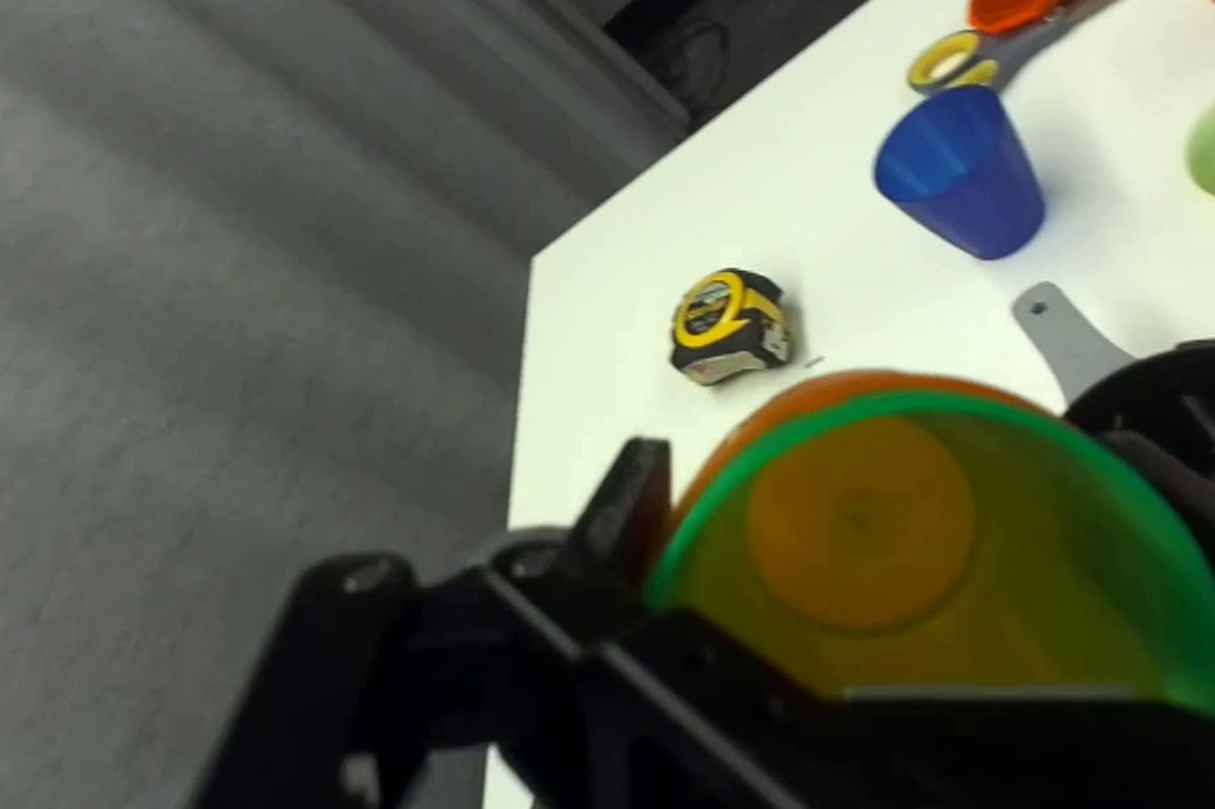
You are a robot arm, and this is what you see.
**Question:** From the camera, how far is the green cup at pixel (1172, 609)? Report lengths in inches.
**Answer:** It's about 5.5 inches away.

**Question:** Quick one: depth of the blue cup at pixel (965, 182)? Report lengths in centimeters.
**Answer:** Around 51.2 centimeters.

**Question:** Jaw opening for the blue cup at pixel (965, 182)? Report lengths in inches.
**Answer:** I'd estimate 2.9 inches.

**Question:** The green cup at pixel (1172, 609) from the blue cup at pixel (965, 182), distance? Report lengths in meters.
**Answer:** ~0.400 meters

